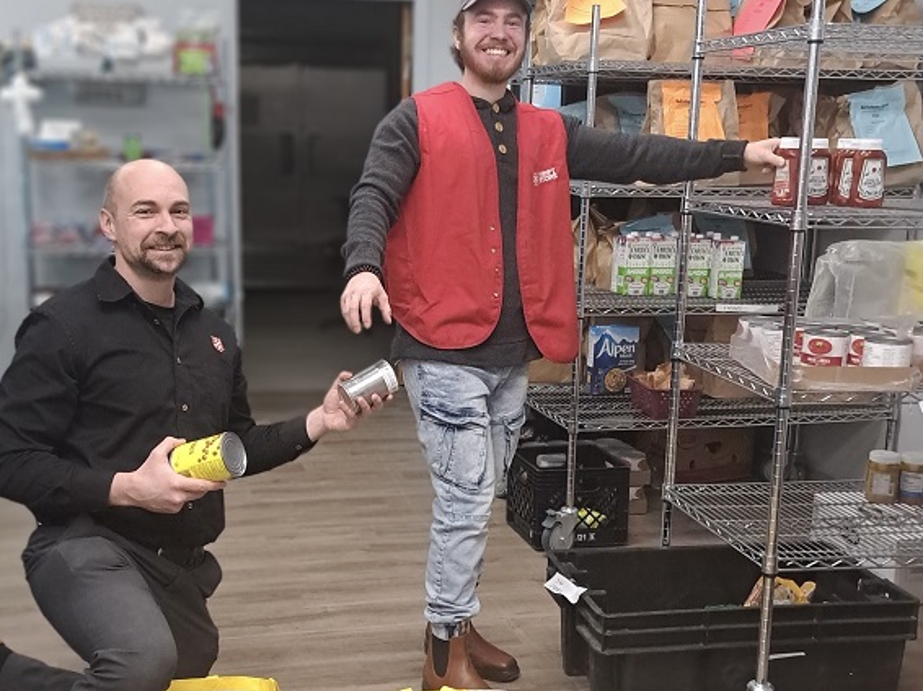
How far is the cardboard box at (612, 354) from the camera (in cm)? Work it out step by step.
Endpoints: (612, 323), (612, 394)
Actual span ≈ 23.4 cm
Span in pixels = 394 − 323 = 71 px
Focal length ≈ 1220 px
Depth = focal length × actual span / span in pixels = 1220 × 23.4 / 71 = 402.1 cm
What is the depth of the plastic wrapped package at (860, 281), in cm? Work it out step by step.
Endpoints: (811, 283), (902, 283)
Actual span ≈ 21.1 cm
Span in pixels = 902 − 811 = 91 px
Depth = focal length × actual span / span in pixels = 1220 × 21.1 / 91 = 282.9 cm
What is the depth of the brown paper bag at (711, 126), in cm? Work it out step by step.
Endpoints: (710, 80), (711, 185)
Actual span ≈ 31.7 cm
Span in pixels = √((711 − 710)² + (185 − 80)²) = 105 px
Depth = focal length × actual span / span in pixels = 1220 × 31.7 / 105 = 368.3 cm
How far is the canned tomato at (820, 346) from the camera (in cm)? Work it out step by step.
Endpoints: (797, 351), (847, 351)
Actual span ≈ 10.0 cm
Span in pixels = 847 − 797 = 50 px
Depth = focal length × actual span / span in pixels = 1220 × 10.0 / 50 = 244.0 cm
